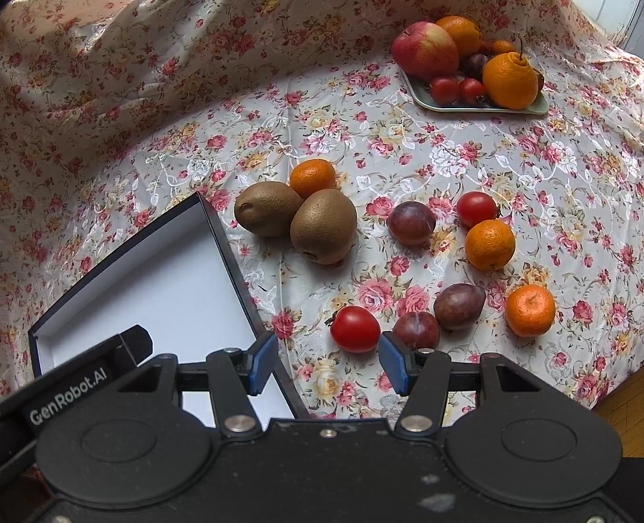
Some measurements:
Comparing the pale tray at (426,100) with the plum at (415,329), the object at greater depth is the pale tray.
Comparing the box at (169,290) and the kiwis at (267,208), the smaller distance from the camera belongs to the kiwis.
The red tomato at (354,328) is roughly 1.5 inches across.
